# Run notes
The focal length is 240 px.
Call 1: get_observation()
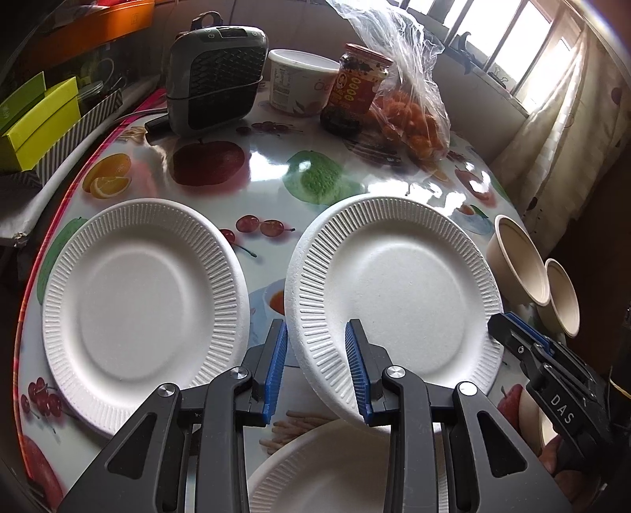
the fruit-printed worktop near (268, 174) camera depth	0.231 metres
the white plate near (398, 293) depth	0.160 metres
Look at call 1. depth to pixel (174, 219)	0.156 metres
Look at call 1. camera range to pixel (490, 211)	0.340 metres
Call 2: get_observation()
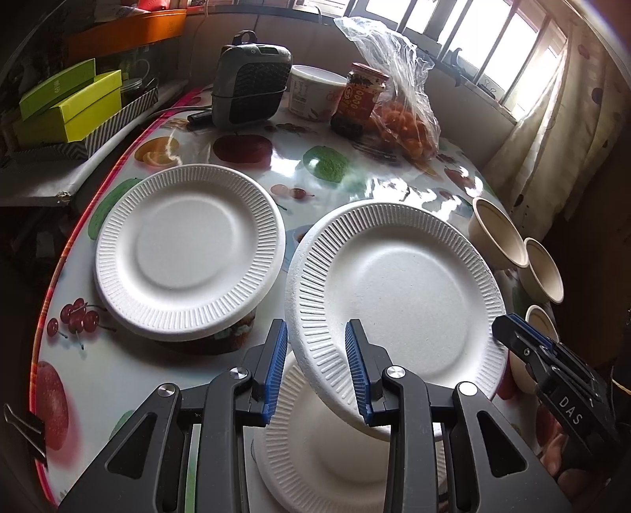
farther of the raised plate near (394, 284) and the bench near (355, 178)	the bench
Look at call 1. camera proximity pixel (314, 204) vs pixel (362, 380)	pixel (362, 380)
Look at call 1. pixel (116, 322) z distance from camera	0.123 metres
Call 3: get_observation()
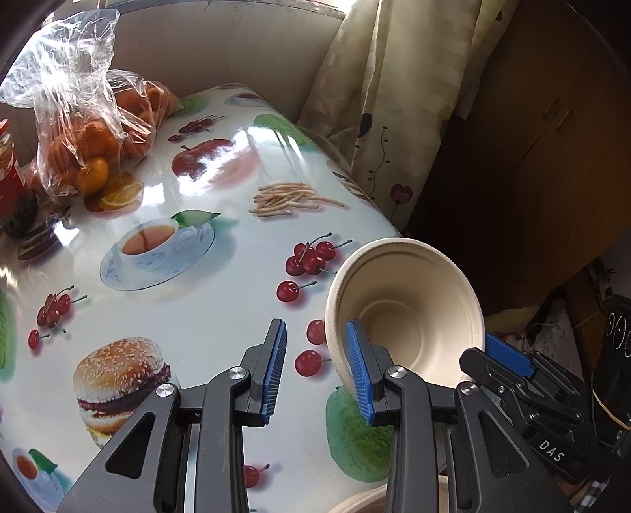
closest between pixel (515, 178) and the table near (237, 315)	the table near (237, 315)
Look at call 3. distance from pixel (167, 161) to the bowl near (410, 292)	0.291 metres
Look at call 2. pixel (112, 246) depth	0.159 metres
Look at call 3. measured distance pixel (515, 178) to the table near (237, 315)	0.824 metres
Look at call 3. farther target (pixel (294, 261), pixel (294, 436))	pixel (294, 261)
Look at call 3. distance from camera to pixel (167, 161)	0.226 metres
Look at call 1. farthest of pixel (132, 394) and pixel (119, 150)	pixel (119, 150)
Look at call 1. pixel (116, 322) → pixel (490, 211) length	0.513 metres
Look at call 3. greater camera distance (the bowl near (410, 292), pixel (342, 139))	pixel (342, 139)
